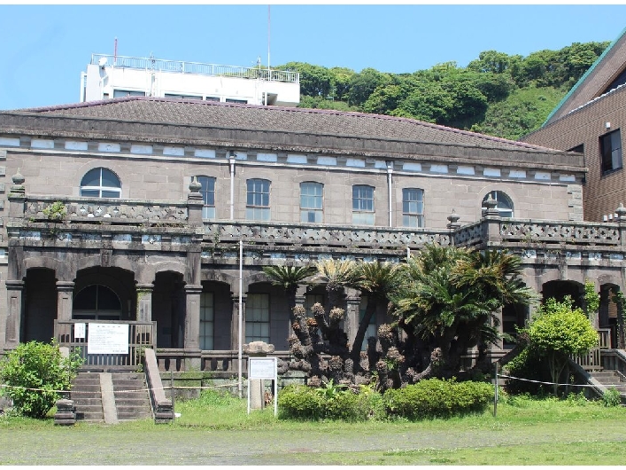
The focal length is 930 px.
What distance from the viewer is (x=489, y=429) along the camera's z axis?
833 inches

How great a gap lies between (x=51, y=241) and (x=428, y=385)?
39.8 feet

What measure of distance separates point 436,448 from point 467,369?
11111mm

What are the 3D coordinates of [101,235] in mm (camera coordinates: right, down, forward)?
(-6396, 13, 28117)

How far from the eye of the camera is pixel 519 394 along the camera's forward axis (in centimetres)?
2812

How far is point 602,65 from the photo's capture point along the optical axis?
40.9 m

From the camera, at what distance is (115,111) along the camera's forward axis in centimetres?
3555

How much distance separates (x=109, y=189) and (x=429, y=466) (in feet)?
69.3

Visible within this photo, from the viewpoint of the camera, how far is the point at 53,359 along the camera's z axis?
23.0m

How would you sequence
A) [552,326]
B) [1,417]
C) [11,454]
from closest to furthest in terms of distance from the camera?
[11,454]
[1,417]
[552,326]

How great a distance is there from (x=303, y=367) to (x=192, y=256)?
6.11 metres

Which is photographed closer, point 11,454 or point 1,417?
point 11,454

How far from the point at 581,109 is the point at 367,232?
518 inches

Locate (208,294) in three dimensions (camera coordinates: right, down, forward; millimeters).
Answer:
(-3649, 2087, 32509)

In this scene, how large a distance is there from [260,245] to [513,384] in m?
9.22

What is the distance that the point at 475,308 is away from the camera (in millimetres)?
24480

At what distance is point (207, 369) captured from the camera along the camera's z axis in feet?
96.1

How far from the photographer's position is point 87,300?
3172 cm

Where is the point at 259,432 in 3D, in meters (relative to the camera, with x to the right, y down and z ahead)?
(-1.17, 4.33, 20.48)

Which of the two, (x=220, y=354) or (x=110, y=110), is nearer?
(x=220, y=354)

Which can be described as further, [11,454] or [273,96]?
[273,96]

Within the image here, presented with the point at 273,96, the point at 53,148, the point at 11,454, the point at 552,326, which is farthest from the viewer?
the point at 273,96

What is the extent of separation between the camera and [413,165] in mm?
35900
